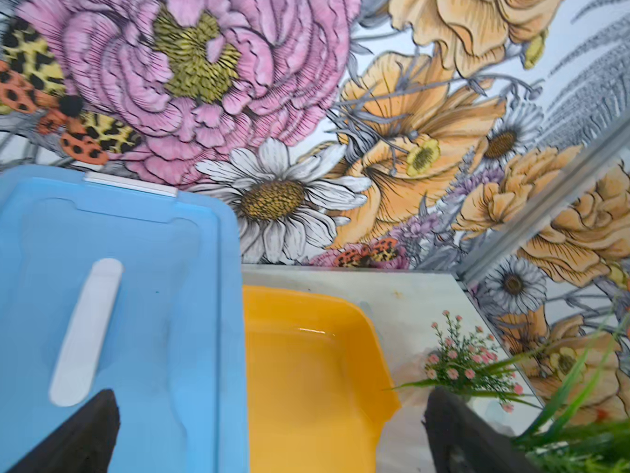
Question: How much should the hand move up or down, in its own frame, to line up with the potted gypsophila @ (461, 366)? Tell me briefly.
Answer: Move the gripper 0.240 m down.

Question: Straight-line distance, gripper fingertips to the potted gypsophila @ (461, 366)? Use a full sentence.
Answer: Distance from the claw tips to the potted gypsophila @ (461, 366) is estimated at 0.405 m.

